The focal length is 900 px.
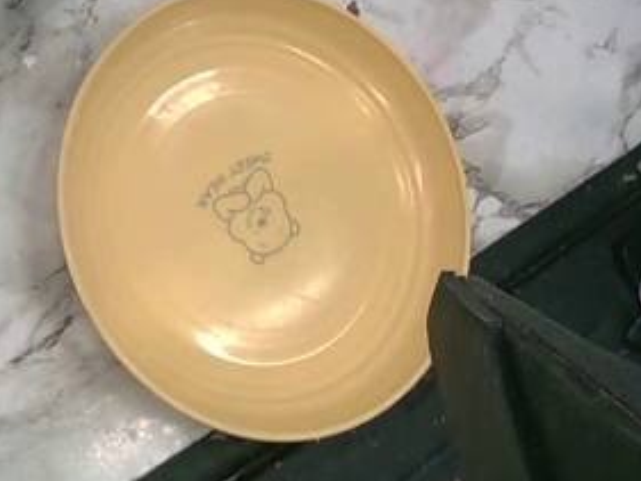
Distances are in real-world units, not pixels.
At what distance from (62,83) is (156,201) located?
0.065 metres

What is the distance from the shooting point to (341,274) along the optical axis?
420 millimetres

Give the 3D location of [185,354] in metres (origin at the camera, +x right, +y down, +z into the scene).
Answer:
(-0.057, 0.047, 0.374)

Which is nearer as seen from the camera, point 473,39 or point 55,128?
point 55,128

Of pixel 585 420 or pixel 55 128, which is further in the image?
pixel 55 128

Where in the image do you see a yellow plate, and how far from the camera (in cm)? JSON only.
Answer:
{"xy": [258, 208], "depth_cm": 40.5}

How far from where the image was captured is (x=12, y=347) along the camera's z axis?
34.6cm

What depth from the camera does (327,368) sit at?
404 mm

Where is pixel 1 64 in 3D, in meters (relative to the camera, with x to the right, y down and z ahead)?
(-0.133, -0.073, 0.358)

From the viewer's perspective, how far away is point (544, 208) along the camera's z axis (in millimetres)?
503

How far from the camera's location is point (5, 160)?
354mm

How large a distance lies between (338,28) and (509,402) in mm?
323

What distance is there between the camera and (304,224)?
1.364 feet

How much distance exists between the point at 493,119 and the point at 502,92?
19 mm

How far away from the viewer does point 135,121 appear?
0.378 m

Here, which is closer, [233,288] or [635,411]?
[635,411]

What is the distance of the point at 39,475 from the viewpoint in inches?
13.58

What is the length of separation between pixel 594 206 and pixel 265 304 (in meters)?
0.222
